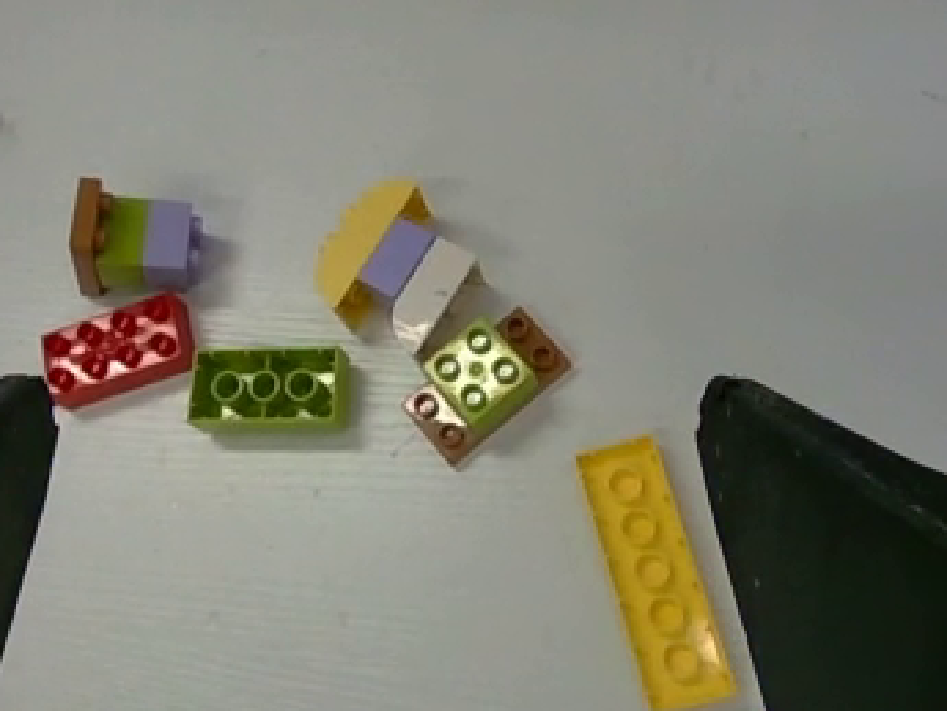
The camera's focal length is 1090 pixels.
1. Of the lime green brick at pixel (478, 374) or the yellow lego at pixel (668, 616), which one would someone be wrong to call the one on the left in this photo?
The yellow lego
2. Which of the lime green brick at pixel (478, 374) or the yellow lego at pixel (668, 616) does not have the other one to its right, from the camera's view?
The yellow lego
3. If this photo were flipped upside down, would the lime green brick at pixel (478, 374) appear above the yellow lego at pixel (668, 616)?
No
